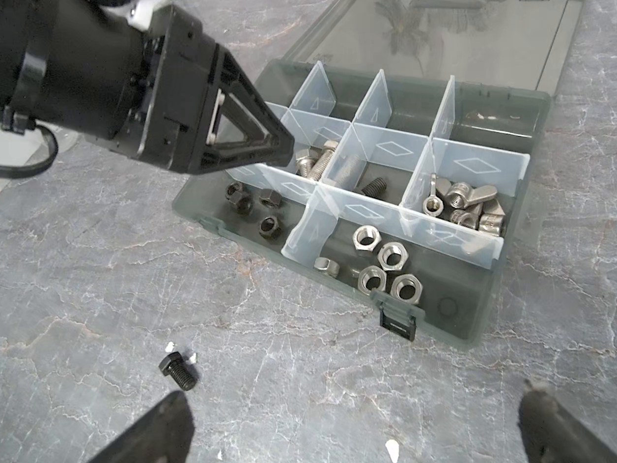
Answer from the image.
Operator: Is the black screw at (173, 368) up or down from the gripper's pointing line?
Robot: down
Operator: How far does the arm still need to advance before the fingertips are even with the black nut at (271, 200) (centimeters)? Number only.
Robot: 24.5
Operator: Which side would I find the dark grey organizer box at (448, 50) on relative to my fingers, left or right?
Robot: right
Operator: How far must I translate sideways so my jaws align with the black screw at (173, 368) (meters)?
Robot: left by 0.155
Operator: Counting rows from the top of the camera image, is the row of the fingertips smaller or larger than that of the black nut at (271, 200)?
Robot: Larger.
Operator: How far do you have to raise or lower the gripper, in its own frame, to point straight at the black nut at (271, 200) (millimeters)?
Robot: down by 41
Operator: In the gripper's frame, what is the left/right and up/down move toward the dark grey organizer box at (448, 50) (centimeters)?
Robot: right by 11.0, up by 8.3
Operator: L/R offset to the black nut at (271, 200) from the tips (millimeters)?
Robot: left by 81
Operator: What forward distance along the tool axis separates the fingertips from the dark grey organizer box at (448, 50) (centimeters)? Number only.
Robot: 36.3
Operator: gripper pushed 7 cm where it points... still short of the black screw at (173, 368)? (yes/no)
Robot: Yes.
